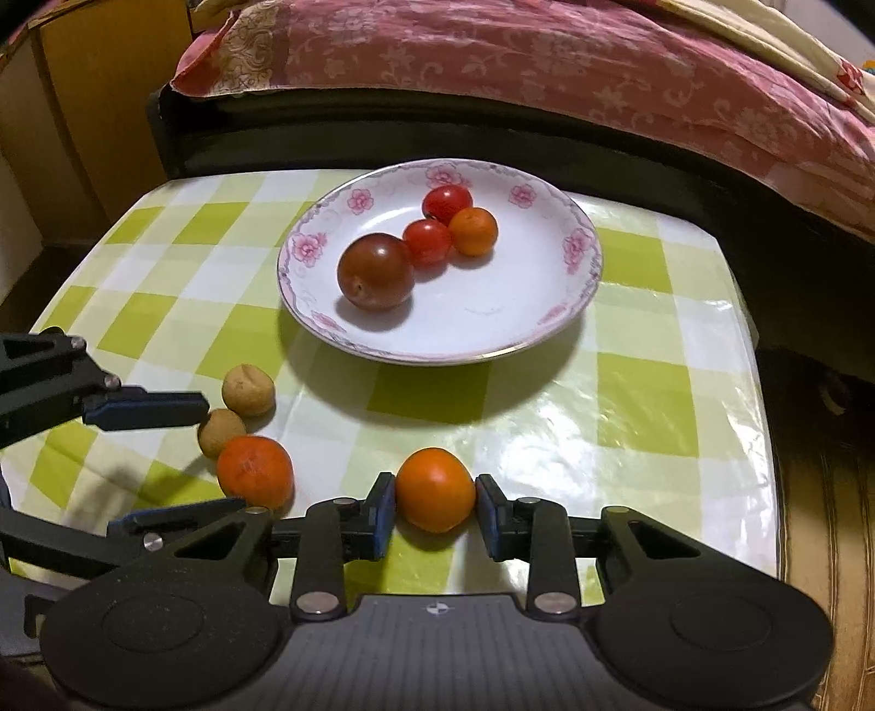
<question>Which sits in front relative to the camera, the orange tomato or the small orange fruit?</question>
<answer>Should be the orange tomato.</answer>
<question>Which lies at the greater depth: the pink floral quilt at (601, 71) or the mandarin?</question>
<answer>The pink floral quilt is farther.</answer>
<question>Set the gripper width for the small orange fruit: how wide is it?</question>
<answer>Looks like 29 mm.</answer>
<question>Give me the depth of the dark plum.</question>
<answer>It's 194 mm away.</answer>
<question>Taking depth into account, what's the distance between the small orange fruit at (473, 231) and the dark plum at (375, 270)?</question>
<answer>Around 69 mm, point to point.</answer>
